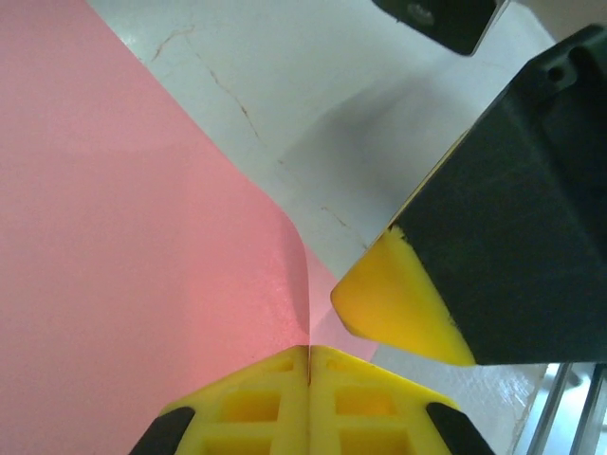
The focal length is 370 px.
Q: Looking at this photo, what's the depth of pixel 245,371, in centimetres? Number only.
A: 7.8
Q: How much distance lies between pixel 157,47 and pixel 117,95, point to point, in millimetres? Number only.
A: 24
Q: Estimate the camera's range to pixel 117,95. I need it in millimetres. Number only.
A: 117
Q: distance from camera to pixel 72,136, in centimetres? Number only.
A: 10.8
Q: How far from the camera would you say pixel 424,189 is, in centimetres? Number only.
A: 8.0
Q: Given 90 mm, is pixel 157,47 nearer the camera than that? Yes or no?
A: No.
